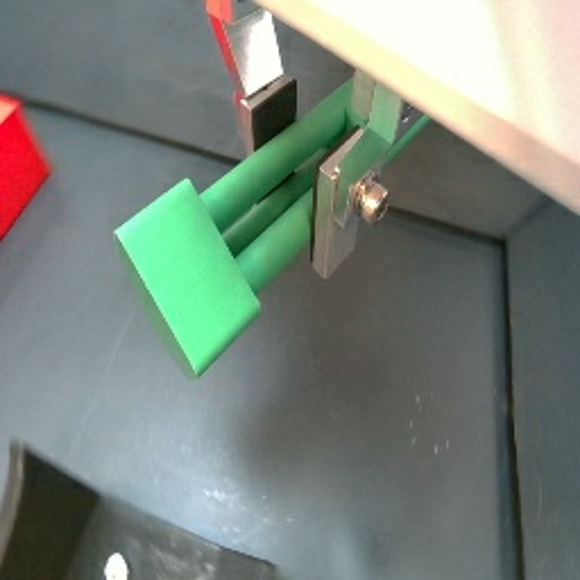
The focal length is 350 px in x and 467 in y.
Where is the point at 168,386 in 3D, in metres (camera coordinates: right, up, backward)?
(-0.072, -0.046, -0.223)

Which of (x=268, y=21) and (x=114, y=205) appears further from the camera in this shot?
(x=114, y=205)

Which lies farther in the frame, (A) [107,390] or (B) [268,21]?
(A) [107,390]

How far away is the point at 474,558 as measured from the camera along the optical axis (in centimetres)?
18.5

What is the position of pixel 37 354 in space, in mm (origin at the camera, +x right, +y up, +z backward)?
(-162, -32, -231)

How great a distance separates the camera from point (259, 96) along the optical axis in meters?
0.128

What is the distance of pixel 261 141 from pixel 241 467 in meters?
0.139

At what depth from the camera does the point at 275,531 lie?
0.622 ft

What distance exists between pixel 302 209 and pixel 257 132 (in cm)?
2.8

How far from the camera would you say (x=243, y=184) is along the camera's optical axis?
0.122m

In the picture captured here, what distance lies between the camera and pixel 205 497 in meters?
0.196

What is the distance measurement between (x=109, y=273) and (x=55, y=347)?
5.2 cm

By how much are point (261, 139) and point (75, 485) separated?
151 millimetres

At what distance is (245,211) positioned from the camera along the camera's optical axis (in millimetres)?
127

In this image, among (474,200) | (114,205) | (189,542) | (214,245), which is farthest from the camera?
(114,205)

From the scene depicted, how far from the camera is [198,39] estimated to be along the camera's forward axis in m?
0.288

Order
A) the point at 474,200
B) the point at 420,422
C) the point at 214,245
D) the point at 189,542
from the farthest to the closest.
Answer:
the point at 474,200
the point at 420,422
the point at 189,542
the point at 214,245

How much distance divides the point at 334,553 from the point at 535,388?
0.450 ft

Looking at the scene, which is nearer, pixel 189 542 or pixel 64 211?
pixel 189 542

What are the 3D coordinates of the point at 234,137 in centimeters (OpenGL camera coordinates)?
(-4.1, 9.6, -29.5)

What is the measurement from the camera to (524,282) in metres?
0.238

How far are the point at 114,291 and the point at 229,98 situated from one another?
147mm

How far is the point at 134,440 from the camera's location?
0.685 ft
